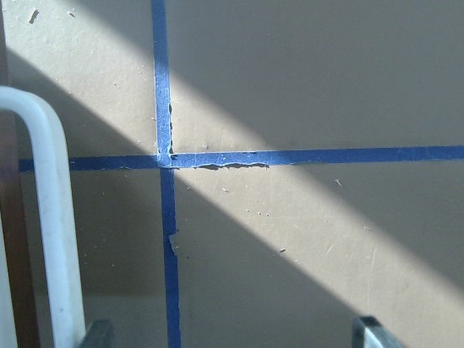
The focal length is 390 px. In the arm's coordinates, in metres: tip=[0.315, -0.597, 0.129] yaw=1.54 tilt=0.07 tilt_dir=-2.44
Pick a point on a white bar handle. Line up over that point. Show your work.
White bar handle: pixel (50, 154)
Going straight down, the gripper lands at: (227, 254)
Error right in the picture: about -0.071 m
Error up in the picture: about 0.072 m
Picture right, in the arm's axes = (cos(yaw), sin(yaw)) = (cos(1.54), sin(1.54)) = (0.031, 1.000)
Picture up, in the arm's axes = (-sin(yaw), cos(yaw)) = (-1.000, 0.031)
Move = error right * picture right + error up * picture up = -0.071 * (0.031, 1.000) + 0.072 * (-1.000, 0.031) = (-0.074, -0.069) m
Goal = tip + move = (0.315, -0.597) + (-0.074, -0.069) = (0.241, -0.666) m
Length of the move = sqrt((-0.074)^2 + (-0.069)^2) = 0.101 m
Already lined up (within 0.02 m)? 0.101 >= 0.02, so no
